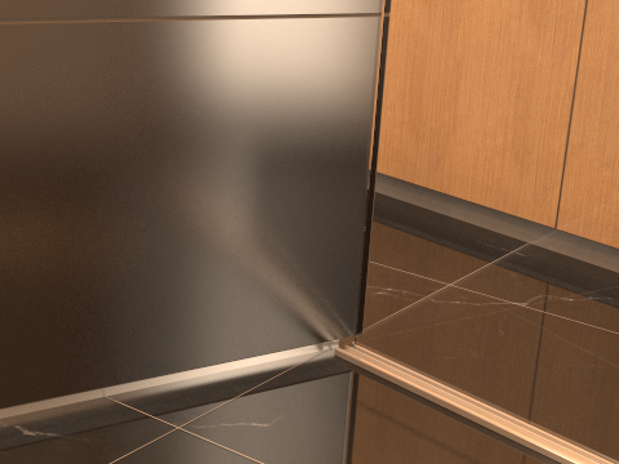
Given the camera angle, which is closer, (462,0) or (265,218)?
(462,0)

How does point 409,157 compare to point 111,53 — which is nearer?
point 111,53

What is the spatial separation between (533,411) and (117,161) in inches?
45.0

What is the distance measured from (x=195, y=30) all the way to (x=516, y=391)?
1.15 m

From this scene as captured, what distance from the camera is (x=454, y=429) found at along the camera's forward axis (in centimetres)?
277

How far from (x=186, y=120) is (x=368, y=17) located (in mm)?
550

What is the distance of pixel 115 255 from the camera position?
2.66 meters

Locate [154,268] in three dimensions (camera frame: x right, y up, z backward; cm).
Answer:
(-37, -9, -273)

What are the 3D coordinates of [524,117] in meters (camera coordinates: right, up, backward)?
(0.49, 0.26, -2.61)

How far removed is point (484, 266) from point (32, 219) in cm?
107

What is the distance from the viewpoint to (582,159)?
251 cm

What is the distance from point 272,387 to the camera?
293 cm

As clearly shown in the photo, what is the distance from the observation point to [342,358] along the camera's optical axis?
3.13 m

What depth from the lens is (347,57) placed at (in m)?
2.86

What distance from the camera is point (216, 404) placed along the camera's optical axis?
9.27 ft

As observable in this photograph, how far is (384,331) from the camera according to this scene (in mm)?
3052

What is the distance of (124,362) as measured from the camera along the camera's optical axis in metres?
2.76

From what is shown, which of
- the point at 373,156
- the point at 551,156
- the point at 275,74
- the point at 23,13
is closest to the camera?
the point at 23,13

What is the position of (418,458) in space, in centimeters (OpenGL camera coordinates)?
(25, -52, -263)

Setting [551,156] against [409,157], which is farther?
[409,157]

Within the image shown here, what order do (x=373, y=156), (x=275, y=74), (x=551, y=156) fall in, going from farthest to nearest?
(x=373, y=156) → (x=275, y=74) → (x=551, y=156)

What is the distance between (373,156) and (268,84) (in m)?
0.38

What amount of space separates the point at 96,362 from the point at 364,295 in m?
0.76
